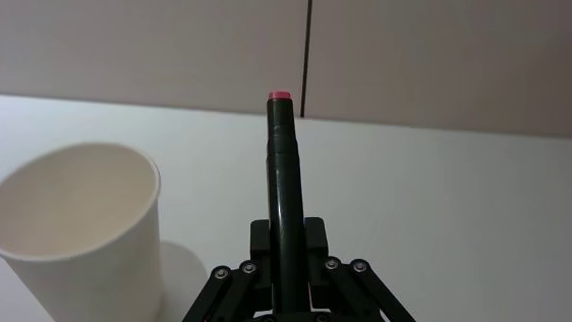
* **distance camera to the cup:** 25.3 centimetres
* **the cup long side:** 12.1 centimetres
